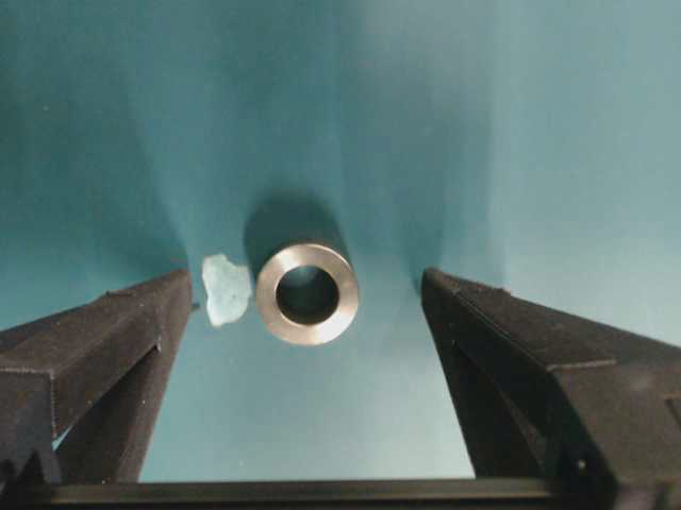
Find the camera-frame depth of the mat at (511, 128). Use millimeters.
It's 141 mm away.
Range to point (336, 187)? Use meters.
0.144 m or so.
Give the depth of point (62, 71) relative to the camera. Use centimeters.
Point (62, 71) sits about 13.5 cm away.
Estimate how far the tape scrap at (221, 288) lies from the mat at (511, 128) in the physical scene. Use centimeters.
7.1 cm
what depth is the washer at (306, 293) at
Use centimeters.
About 15.0 cm.
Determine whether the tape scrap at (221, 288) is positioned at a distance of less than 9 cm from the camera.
nope
